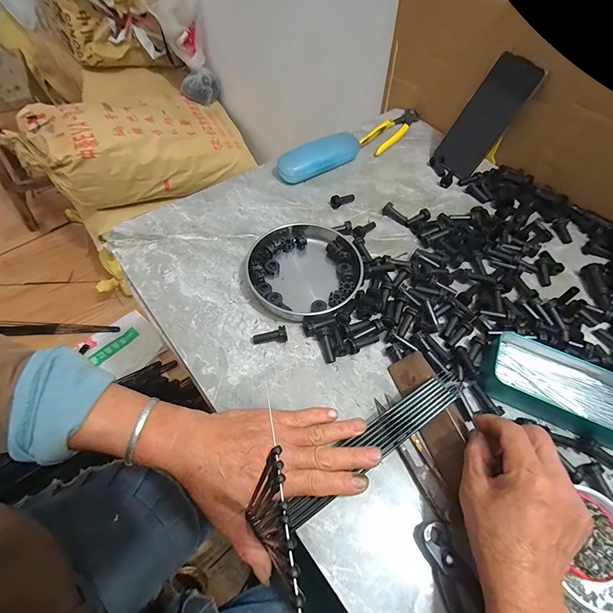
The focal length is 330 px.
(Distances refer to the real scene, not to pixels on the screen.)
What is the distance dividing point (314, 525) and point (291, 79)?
1.771m

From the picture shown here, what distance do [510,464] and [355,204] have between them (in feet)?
1.285

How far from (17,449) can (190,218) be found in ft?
1.080

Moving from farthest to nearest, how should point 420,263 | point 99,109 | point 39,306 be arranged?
point 39,306
point 99,109
point 420,263

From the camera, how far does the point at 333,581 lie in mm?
271

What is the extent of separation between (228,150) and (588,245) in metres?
1.069

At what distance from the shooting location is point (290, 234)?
471 millimetres

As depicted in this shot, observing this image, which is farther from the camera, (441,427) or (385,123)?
(385,123)

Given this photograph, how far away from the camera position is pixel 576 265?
18.95 inches

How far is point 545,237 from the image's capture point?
0.492m

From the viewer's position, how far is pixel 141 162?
3.405 feet

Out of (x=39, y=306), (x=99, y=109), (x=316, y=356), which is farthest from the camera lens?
(x=39, y=306)

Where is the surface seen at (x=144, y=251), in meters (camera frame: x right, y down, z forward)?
(-0.216, -0.074, 0.446)

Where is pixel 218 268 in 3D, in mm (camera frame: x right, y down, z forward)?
(-114, -49, 436)

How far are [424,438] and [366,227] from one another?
0.958ft

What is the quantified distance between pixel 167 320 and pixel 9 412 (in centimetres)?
16.1

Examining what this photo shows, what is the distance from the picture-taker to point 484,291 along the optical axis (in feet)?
1.422

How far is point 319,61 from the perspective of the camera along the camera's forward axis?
1.510 meters

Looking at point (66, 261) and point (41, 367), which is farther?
point (66, 261)

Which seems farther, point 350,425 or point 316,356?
point 316,356

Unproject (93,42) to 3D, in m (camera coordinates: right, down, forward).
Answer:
(-0.753, -0.934, 1.181)

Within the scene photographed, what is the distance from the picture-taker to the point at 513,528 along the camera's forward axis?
0.761 feet

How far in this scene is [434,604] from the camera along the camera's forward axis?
27.1 centimetres
